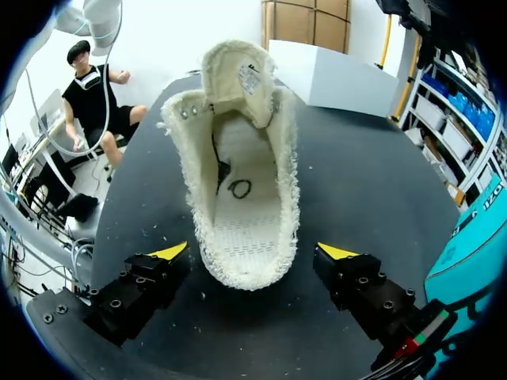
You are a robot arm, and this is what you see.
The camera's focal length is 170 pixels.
Query: Would the fuzzy white fleece shoe be too wide for fingers opened to 40 mm?
[1] Yes
[2] No
Result: [1] Yes
Query: From the printed insole, which vertical direction in the image leads to the fuzzy white fleece shoe? Pick up or down.
[1] up
[2] down
Result: [1] up
Query: Relative to where the fuzzy white fleece shoe is, is the printed insole farther from the lens or closer to it?
[1] farther
[2] closer
Result: [2] closer
